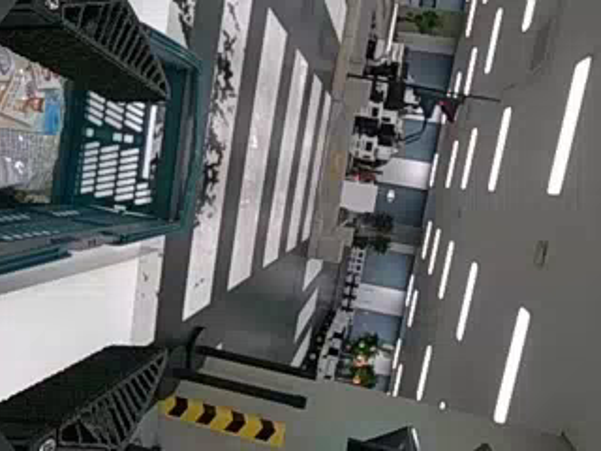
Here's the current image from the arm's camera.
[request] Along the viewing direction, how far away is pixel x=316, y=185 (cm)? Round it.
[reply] The camera is separated from pixel x=316, y=185 by 648 cm.
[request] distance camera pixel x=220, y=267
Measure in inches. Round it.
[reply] The depth of pixel x=220, y=267 is 124 in.
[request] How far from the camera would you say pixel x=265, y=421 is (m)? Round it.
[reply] From where the picture was taken, pixel x=265, y=421 is about 2.47 m away.
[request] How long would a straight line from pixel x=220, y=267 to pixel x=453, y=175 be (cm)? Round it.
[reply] distance from pixel x=220, y=267 to pixel x=453, y=175 is roughly 810 cm
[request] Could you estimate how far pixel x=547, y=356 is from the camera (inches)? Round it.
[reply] Pixel x=547, y=356 sits 130 in from the camera.
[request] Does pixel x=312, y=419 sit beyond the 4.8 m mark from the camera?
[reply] nope
